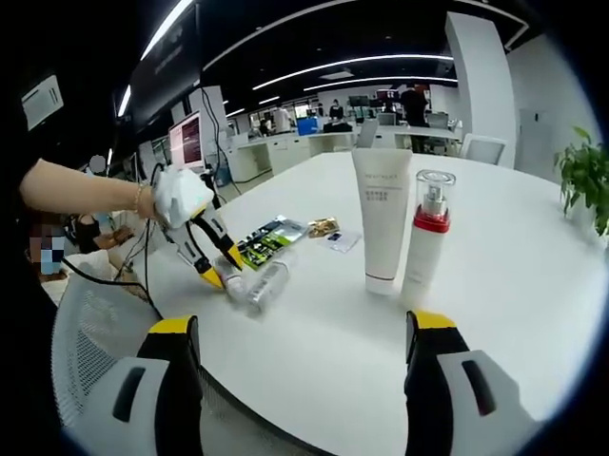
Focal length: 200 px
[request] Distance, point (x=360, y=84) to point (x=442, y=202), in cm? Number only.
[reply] 637.1
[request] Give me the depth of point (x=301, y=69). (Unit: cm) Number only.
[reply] 400.3
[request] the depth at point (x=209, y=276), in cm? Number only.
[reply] 29.1
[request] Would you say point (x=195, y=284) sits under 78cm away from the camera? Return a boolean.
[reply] True
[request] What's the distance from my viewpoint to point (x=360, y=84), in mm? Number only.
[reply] 4628
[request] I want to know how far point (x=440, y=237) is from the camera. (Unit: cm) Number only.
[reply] 15.7
